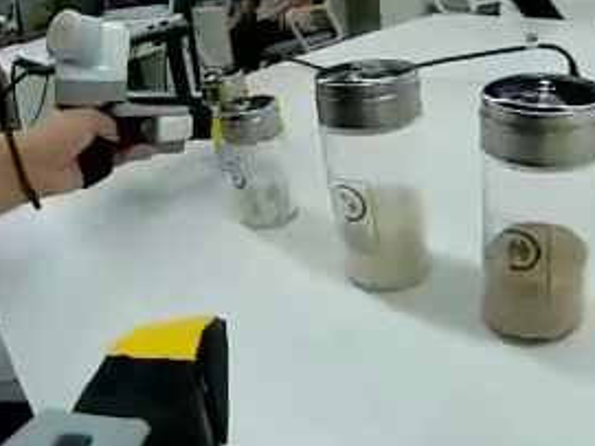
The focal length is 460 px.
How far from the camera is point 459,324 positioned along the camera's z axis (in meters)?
0.226

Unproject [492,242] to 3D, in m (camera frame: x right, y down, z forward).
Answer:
(0.084, 0.010, 0.189)

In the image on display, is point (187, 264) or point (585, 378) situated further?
point (187, 264)

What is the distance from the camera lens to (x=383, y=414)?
0.632 feet

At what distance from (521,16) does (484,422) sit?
3.670 feet

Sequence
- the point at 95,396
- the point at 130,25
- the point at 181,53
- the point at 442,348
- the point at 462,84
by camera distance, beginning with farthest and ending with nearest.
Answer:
1. the point at 181,53
2. the point at 130,25
3. the point at 462,84
4. the point at 442,348
5. the point at 95,396

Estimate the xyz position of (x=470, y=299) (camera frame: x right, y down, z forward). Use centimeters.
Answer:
(9.1, 4.4, 23.9)

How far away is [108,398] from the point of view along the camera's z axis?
86mm

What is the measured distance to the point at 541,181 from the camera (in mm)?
155

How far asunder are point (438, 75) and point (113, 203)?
0.464 metres

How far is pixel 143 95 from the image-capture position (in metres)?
0.406

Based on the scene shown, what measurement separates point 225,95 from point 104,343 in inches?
9.71

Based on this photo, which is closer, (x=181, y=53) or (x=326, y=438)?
(x=326, y=438)

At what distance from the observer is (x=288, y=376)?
0.734ft

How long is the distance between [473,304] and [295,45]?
2.237 metres

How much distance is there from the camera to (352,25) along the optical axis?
3614mm

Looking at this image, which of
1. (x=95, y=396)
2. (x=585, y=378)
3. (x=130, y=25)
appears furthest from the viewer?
(x=130, y=25)

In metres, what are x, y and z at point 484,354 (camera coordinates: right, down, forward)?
(0.084, 0.067, 0.205)

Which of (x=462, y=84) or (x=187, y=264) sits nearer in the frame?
(x=187, y=264)

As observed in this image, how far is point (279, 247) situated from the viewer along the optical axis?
322 mm

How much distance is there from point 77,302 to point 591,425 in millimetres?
309

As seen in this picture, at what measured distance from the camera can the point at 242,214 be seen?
349 mm

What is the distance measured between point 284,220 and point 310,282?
0.074 meters
